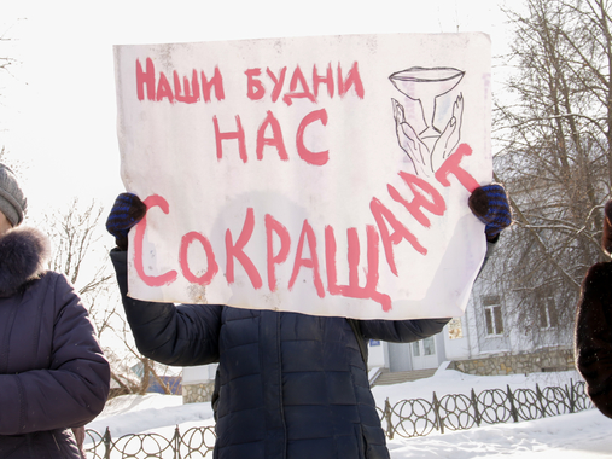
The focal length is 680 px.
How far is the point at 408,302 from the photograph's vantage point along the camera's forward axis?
219 cm

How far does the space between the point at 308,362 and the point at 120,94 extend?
109 cm

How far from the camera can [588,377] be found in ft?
10.0

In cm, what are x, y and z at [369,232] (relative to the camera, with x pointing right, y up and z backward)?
(21, -1, -225)

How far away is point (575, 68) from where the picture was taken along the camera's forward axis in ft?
48.3

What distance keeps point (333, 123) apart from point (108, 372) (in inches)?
44.7

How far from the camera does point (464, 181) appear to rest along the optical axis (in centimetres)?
224

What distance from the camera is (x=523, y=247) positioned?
48.0ft

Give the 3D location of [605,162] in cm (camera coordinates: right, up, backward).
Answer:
(647, 145, -1453)

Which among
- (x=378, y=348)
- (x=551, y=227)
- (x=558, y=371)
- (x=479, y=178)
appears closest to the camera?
(x=479, y=178)

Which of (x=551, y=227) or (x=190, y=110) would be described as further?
(x=551, y=227)

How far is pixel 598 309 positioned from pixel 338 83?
1765mm

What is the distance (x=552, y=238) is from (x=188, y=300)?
45.8ft

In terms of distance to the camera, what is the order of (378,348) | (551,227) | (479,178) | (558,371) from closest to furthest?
(479,178)
(551,227)
(558,371)
(378,348)

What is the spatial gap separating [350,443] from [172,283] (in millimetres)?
765

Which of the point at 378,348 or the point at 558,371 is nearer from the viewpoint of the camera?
the point at 558,371

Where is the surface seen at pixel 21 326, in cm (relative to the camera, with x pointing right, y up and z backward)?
(-91, -31, -223)

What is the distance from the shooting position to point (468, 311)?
1223 inches

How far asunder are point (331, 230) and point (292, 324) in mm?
345

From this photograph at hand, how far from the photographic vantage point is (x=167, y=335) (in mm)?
2329

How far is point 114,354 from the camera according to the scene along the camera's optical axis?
27.8 metres

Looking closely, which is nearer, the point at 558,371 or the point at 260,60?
the point at 260,60

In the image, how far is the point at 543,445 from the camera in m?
10.1
